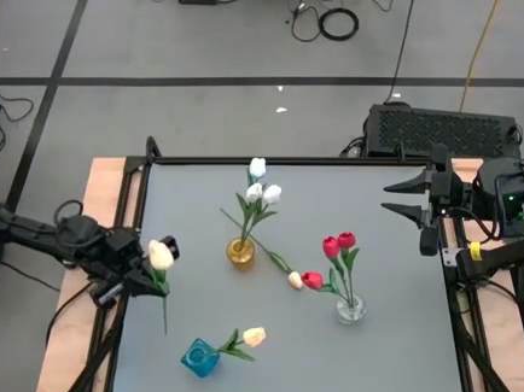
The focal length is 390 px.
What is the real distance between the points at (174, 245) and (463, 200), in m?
0.53
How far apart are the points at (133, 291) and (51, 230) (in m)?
0.24
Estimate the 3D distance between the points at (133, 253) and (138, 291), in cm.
7.1
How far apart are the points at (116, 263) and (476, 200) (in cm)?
62.6
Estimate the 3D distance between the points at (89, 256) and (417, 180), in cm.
64.9
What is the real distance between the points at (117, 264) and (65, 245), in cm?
15.9
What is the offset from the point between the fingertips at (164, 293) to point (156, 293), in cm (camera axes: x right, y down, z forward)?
-1.7, 0.1, 0.5
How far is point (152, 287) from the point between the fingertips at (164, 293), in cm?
2.4
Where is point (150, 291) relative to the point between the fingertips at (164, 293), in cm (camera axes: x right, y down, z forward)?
-2.9, -0.3, 0.9
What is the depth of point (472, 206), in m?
0.61
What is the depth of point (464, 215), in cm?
62.1
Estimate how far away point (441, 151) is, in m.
0.65
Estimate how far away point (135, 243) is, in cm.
70.5
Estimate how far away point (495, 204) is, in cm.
56.1
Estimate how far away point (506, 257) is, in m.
0.85
